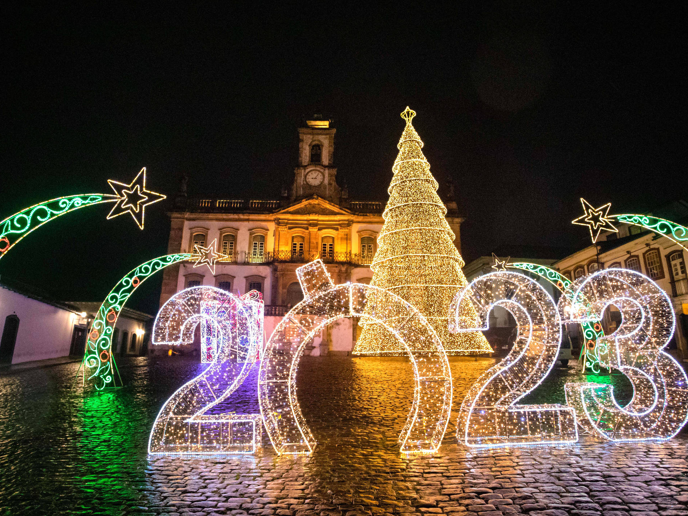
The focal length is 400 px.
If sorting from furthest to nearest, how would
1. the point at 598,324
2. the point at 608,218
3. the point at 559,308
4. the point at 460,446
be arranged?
the point at 598,324 → the point at 608,218 → the point at 559,308 → the point at 460,446

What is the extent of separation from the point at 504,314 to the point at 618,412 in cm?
3361

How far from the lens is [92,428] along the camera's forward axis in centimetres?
523

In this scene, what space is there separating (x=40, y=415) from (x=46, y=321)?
1484 centimetres

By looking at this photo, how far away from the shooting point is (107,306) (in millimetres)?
9583

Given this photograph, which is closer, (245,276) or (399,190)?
(399,190)

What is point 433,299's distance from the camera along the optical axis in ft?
52.8

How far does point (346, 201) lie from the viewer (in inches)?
1238

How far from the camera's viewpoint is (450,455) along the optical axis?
4.20 metres

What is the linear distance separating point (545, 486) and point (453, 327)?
6.06ft

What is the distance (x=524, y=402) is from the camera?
7.12 meters

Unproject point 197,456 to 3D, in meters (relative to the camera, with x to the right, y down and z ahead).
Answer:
(-1.55, 2.09, 4.16)

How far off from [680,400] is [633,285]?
142cm

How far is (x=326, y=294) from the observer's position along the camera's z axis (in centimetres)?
467

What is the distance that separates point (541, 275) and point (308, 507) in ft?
33.6

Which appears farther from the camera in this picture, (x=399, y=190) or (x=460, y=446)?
(x=399, y=190)

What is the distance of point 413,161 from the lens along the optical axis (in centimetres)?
1738

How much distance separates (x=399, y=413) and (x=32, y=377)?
10969 millimetres

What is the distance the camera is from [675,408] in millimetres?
4821

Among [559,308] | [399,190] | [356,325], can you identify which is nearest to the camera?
[559,308]

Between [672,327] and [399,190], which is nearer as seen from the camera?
[672,327]

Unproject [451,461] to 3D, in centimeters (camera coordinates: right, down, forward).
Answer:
(106, 202, 398)

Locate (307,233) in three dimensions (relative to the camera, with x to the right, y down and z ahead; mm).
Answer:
(-2737, -1786, 29573)
